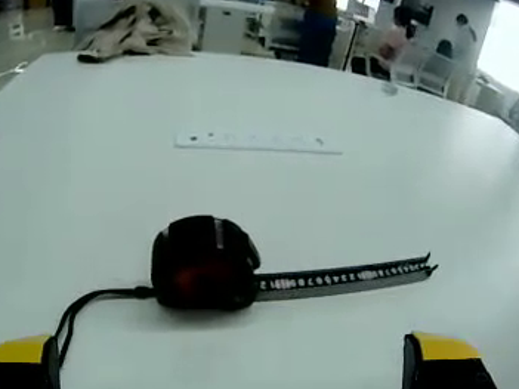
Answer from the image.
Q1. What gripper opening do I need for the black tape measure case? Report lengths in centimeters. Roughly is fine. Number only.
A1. 9

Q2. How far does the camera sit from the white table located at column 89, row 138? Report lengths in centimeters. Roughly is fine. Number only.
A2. 46

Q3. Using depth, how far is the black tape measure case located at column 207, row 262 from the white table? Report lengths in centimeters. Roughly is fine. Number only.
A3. 35

